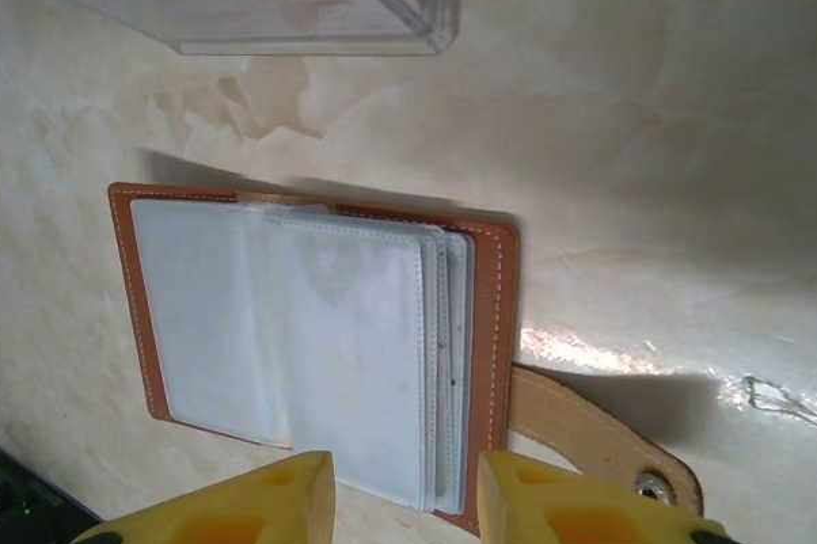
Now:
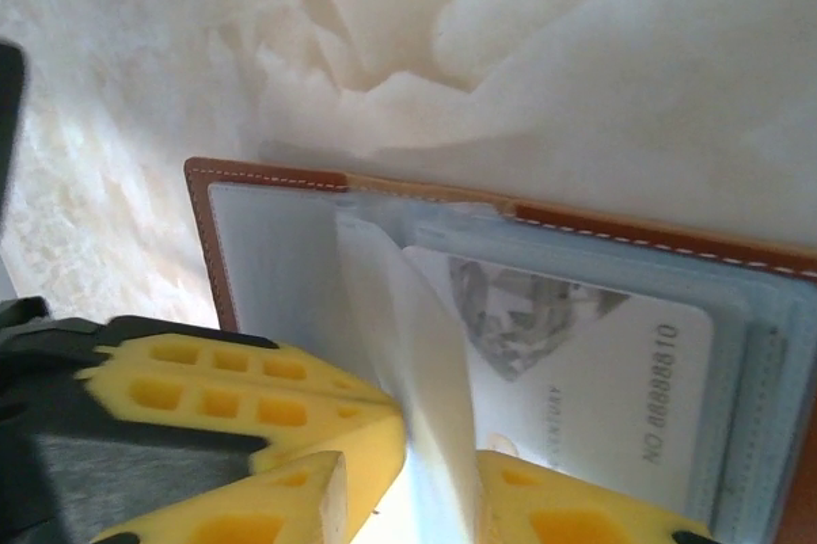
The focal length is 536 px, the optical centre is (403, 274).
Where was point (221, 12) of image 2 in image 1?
[158, 86]
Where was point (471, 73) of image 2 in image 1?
[319, 128]
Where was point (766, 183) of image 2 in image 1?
[457, 180]
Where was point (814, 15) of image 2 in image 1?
[460, 103]
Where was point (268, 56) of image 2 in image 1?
[192, 115]
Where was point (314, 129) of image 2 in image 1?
[224, 163]
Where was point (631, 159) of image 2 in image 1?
[401, 172]
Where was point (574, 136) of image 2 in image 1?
[374, 161]
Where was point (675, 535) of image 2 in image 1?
on the gripper
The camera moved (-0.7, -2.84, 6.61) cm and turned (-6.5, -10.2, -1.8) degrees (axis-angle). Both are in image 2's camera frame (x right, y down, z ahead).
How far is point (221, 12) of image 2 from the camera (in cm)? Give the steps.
Same point in image 1: (158, 86)
Lens distortion: small
Without the rotation = (158, 86) rotated by (6.5, 10.2, 1.8) degrees = (264, 23)
Shift in x = 264 - 221 = 43 px
Pixels from centre = 264 - 403 = -139 px
Depth = (focal length * move right - pixels from centre * move ahead) / shift = (536 * (-0.7) - (-139) * 6.61) / 43 = (-375.2 - (-918.79)) / 43 = 543.59 / 43 = 12.6 cm
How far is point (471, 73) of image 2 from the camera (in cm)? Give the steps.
Same point in image 1: (319, 128)
Lens distortion: small
Without the rotation = (319, 128) rotated by (6.5, 10.2, 1.8) degrees = (420, 61)
Shift in x = 420 - 471 = -51 px
Pixels from centre = 420 - 403 = 17 px
Depth = (focal length * move right - pixels from centre * move ahead) / shift = (536 * (-0.7) - 17 * 6.61) / (-51) = (-375.2 - 112.37) / (-51) = -487.57 / (-51) = 9.6 cm
